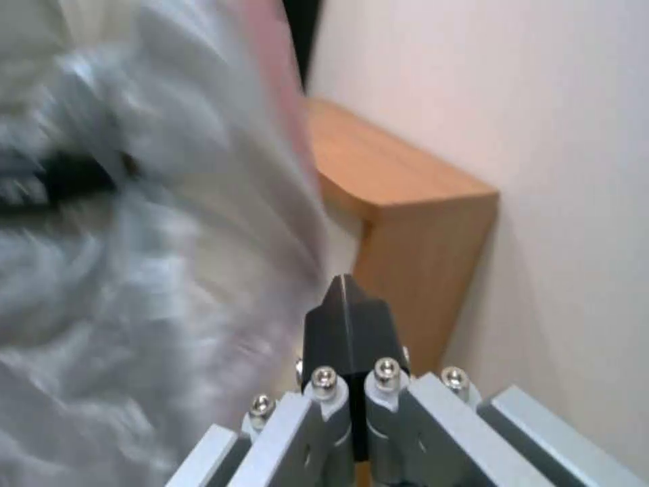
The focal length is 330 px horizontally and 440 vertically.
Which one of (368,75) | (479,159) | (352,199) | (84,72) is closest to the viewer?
(84,72)

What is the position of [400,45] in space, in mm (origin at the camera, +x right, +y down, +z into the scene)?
(138, -275, 602)

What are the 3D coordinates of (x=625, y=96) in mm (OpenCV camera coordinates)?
(363, -136, 397)

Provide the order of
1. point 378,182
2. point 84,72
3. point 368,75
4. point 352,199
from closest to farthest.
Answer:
point 84,72 < point 352,199 < point 378,182 < point 368,75

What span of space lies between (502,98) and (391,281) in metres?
0.315

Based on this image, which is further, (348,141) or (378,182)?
(348,141)

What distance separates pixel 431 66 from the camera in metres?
0.565

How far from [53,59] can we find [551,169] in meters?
0.655

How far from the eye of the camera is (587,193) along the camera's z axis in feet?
1.410

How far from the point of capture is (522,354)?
0.502 metres

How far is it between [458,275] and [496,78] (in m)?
0.231

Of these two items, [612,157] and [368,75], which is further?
[368,75]

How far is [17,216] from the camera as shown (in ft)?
0.539

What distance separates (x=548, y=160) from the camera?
0.456 metres

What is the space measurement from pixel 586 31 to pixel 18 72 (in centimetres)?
70.0

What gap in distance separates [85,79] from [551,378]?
1.916 feet

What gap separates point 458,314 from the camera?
56.3 cm

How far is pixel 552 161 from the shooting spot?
0.454 m

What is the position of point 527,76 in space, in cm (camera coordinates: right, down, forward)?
(28.8, -18.1, 46.6)

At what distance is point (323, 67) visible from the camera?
29.08 inches

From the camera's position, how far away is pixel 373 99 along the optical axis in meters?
0.652

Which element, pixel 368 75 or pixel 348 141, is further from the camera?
pixel 368 75

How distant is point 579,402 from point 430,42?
1.545 ft
